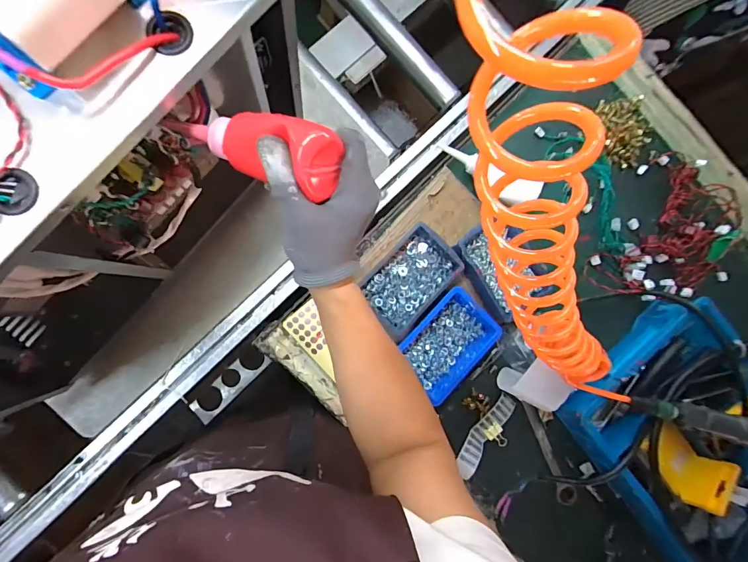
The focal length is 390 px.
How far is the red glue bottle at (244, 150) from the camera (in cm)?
27.6
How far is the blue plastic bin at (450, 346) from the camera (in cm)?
56.8
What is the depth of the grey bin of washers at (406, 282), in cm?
56.5
